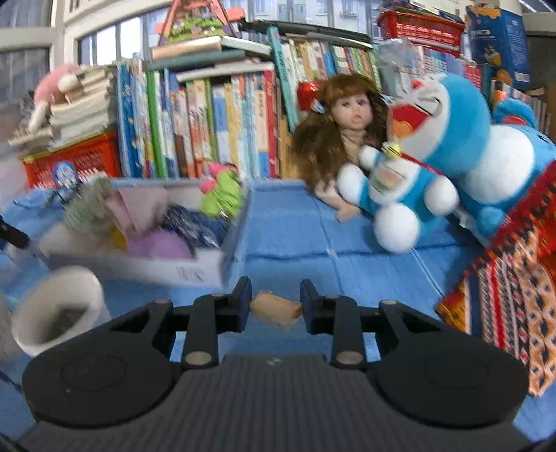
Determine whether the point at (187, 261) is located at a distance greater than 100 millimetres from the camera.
Yes
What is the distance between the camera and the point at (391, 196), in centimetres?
Roughly 28.8 centimetres from the viewpoint.
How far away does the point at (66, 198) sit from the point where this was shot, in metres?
That's 0.458 metres.
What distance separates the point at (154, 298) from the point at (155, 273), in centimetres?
They're about 2.6 centimetres apart.
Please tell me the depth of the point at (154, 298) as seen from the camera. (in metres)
Estimated at 0.237 metres.
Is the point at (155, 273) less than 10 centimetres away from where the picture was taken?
No
